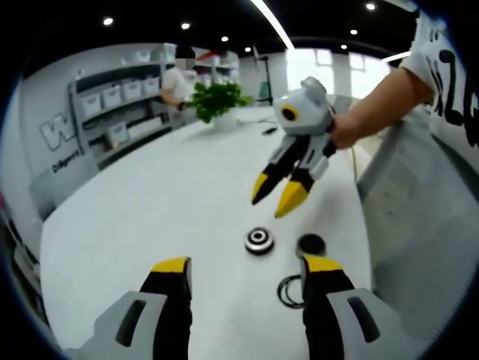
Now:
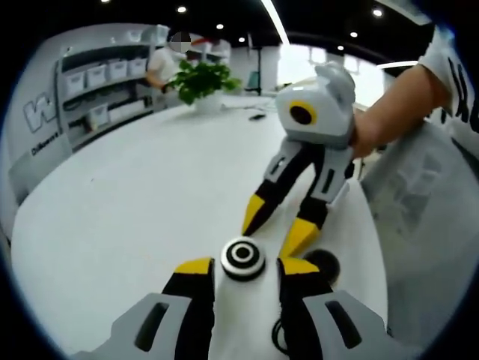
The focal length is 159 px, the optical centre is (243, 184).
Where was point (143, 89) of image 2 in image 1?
[158, 106]
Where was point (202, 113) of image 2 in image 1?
[220, 130]
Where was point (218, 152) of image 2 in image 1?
[238, 166]
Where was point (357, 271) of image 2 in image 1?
[345, 250]
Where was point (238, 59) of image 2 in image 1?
[247, 70]
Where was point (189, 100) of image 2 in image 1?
[207, 119]
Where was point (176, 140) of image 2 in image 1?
[200, 157]
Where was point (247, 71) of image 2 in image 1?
[257, 82]
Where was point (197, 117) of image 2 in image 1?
[215, 133]
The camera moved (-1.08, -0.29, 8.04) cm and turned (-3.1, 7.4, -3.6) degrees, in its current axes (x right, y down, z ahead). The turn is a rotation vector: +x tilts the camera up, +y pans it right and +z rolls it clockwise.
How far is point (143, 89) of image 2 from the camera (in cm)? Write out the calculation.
Match in image 1: (158, 106)
Lens distortion: too large to triangulate
Estimated depth: about 198.9 cm
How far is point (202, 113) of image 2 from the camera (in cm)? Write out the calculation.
Match in image 1: (220, 130)
Lens distortion: too large to triangulate
Estimated depth: about 74.4 cm
